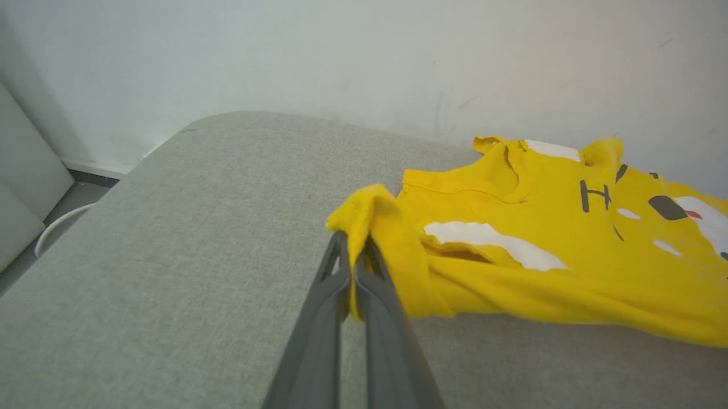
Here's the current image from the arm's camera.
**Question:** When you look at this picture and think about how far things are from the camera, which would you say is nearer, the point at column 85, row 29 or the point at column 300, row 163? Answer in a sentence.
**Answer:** Of the point at column 85, row 29 and the point at column 300, row 163, nearest the camera position is the point at column 300, row 163.

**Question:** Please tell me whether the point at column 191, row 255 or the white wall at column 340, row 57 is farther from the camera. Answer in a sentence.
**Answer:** Of the point at column 191, row 255 and the white wall at column 340, row 57, the more remote from the camera is the white wall at column 340, row 57.

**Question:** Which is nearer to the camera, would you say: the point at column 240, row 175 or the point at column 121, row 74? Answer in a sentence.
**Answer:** Looking at the point at column 240, row 175 and the point at column 121, row 74, the camera sits closer to the point at column 240, row 175.

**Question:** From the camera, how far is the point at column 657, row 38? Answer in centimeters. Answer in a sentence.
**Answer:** Measured from the camera, the point at column 657, row 38 is 31.7 centimeters away.

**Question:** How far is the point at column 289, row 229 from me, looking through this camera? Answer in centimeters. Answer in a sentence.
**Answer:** The point at column 289, row 229 is at a depth of 19.4 centimeters.

